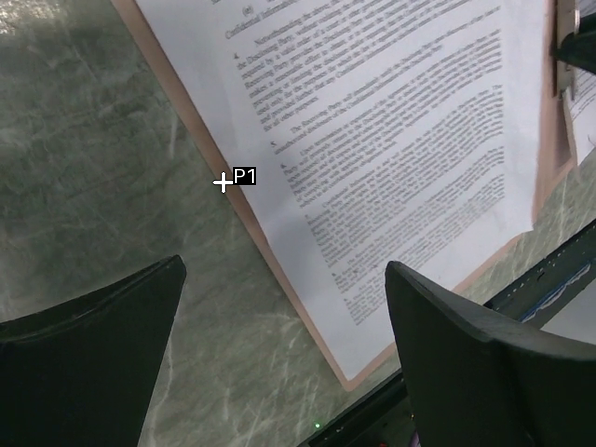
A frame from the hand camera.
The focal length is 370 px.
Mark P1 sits 2 in from the gripper's fingertips.
